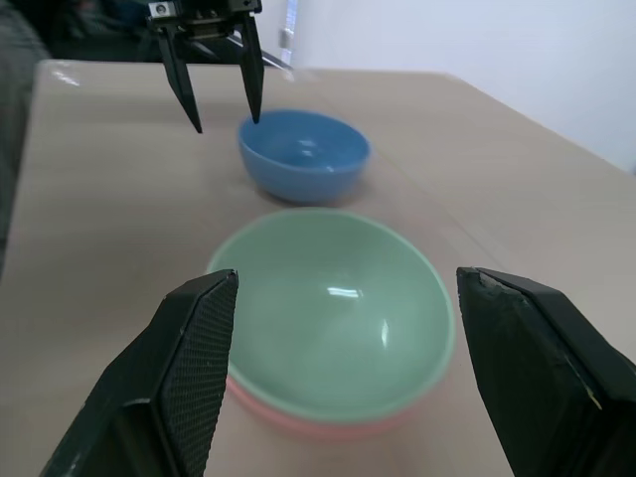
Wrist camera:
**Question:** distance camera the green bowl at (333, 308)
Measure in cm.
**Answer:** 28.0 cm.

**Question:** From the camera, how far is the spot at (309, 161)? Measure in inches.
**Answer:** 16.9 in.

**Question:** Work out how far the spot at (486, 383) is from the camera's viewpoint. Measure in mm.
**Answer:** 83 mm.

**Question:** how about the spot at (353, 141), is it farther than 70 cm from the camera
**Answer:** No.

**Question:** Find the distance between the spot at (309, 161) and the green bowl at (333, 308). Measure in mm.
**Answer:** 201 mm.

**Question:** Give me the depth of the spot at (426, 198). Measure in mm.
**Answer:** 438 mm.

